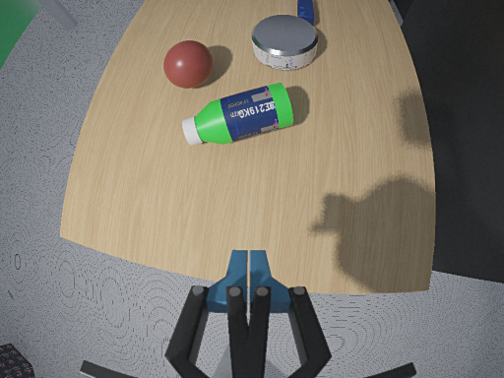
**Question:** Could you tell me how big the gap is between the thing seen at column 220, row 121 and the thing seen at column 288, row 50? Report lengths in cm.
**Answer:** 4

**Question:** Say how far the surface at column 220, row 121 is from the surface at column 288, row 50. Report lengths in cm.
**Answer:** 12

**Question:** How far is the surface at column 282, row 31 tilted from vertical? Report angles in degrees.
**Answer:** 90

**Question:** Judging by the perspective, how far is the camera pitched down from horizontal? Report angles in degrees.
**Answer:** 78

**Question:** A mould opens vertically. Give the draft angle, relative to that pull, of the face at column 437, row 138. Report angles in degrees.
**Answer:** 0

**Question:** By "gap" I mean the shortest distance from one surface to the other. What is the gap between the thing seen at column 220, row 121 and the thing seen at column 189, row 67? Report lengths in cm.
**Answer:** 4

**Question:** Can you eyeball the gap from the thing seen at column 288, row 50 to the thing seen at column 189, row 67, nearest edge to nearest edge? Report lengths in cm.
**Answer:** 5

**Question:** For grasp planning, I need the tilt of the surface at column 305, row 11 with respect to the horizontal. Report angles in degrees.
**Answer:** 1

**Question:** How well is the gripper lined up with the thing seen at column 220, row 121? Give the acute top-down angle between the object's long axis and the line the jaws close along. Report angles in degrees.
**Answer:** 15

